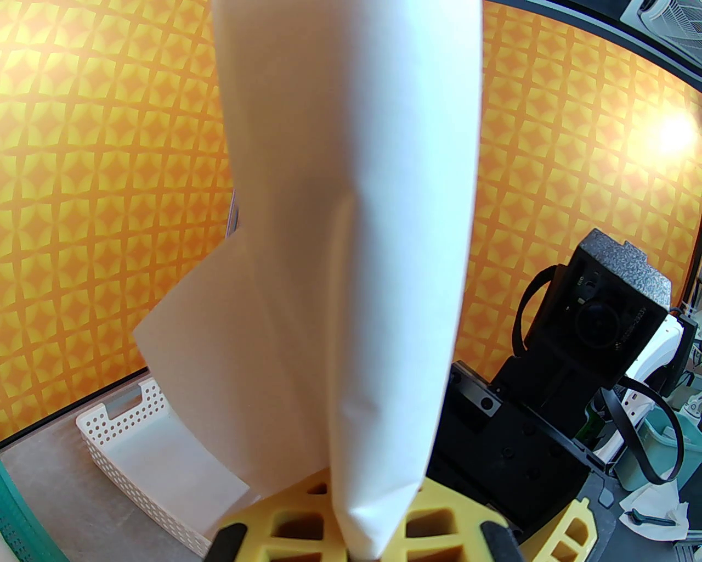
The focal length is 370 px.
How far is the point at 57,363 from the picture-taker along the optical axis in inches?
18.05

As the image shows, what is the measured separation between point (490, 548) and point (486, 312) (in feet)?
2.216

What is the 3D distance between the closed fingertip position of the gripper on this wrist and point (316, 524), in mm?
27

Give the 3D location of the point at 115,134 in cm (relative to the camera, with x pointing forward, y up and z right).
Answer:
(45.5, 25.5, -38.4)

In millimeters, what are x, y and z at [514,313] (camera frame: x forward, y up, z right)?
(663, -41, 313)

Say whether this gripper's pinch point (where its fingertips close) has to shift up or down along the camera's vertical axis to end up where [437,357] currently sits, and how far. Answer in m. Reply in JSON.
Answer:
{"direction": "up", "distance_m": 0.038}

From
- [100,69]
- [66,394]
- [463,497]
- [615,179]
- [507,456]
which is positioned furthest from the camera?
[615,179]

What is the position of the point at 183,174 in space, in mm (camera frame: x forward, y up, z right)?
(636, 228, -330)

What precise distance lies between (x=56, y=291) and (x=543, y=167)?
2.841 ft

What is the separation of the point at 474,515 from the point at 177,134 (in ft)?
2.343

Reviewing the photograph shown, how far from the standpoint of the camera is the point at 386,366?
0.135 feet

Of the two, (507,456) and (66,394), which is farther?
(66,394)

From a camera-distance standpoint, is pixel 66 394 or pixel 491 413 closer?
pixel 491 413

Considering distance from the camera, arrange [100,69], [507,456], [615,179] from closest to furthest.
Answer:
[507,456] → [100,69] → [615,179]

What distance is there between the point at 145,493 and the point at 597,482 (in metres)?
0.440

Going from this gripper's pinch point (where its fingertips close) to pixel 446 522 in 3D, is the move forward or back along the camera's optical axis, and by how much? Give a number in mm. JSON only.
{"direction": "back", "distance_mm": 25}

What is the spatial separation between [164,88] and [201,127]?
13.2 cm

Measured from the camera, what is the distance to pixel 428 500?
0.227ft

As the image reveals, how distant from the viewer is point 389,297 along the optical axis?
0.126ft

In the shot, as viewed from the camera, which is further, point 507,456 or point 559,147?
point 559,147

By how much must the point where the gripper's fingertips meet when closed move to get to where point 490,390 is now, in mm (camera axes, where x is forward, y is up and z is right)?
(63, 1, 68)

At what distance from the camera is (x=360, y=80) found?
32mm

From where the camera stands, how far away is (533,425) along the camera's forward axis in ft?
0.441

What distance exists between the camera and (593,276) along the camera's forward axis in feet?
0.348

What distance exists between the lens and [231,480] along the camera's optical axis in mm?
480

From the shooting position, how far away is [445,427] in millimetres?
160

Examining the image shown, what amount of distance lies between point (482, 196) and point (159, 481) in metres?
0.724
